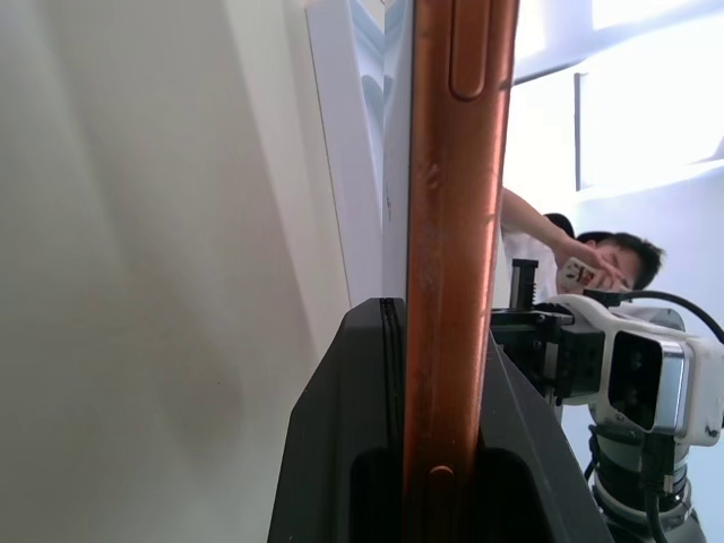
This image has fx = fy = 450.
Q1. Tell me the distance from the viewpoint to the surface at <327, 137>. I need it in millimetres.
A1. 242 mm.

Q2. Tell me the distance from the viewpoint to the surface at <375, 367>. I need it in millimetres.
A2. 69 mm.

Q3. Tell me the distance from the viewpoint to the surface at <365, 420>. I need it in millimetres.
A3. 62 mm.

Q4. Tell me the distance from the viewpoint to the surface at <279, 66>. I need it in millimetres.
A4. 204 mm.

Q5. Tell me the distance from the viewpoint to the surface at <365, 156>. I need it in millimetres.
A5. 244 mm.

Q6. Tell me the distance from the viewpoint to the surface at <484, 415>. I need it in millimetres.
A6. 63 mm.

